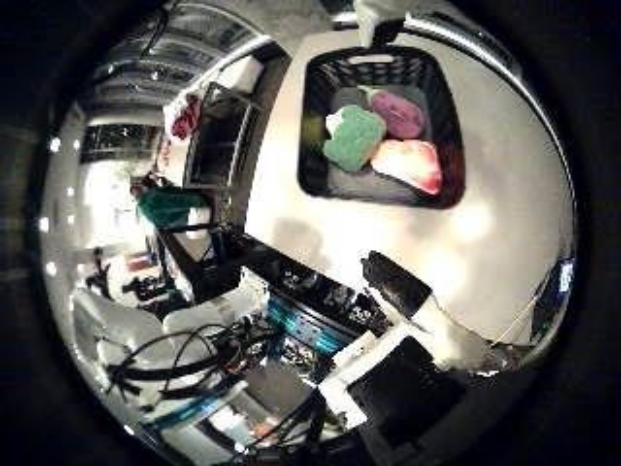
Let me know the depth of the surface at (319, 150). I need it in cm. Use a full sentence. The distance from the camera to the surface at (319, 150) is 32.0 centimetres.
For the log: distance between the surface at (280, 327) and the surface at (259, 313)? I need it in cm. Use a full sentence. A straight line from the surface at (280, 327) to the surface at (259, 313) would be 9.3 centimetres long.
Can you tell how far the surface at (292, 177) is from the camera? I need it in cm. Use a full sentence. In this image, the depth of the surface at (292, 177) is roughly 43.3 centimetres.
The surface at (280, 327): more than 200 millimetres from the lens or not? Yep.
